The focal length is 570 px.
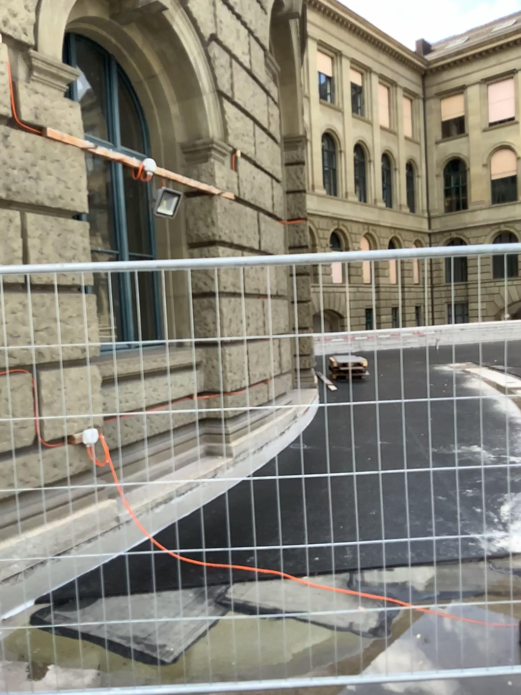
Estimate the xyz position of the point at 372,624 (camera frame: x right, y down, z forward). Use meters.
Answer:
(0.60, 1.51, 3.09)

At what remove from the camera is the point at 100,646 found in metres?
3.02

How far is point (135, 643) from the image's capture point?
301 cm

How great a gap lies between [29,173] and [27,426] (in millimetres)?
1585

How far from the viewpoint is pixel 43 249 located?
3734mm

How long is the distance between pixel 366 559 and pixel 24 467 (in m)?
2.27

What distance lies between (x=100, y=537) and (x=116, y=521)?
0.16m

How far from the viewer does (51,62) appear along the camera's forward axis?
12.4ft

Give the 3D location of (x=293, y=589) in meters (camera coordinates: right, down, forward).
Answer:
(0.19, 1.49, 3.50)

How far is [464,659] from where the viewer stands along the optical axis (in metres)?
2.81

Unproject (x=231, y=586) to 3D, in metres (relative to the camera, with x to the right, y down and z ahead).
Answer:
(-0.20, 1.52, 3.61)

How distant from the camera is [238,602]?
3396 millimetres

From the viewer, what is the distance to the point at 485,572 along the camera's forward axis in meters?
3.48

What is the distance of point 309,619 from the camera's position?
3176 millimetres

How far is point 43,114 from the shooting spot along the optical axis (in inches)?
147
